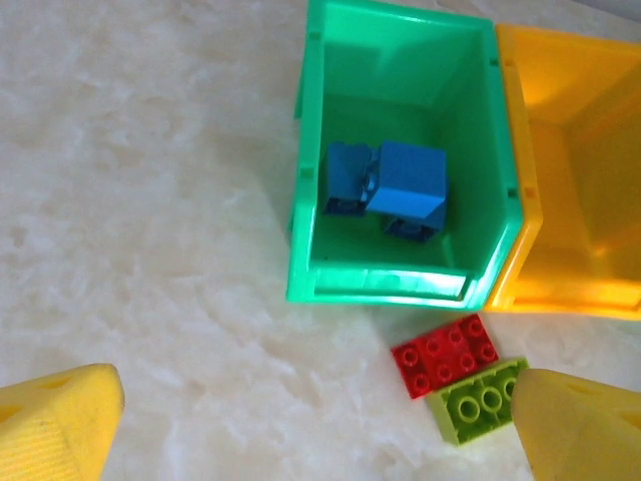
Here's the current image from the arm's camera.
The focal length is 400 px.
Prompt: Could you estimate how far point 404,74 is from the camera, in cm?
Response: Its depth is about 28.6 centimetres.

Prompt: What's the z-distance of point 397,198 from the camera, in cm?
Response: I'd say 22.7 centimetres.

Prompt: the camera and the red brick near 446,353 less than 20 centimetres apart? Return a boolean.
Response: false

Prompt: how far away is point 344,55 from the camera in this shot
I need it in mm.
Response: It's about 272 millimetres away.

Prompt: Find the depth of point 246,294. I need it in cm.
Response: Somewhere near 25.3 centimetres.

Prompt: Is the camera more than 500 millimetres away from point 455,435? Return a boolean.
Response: false

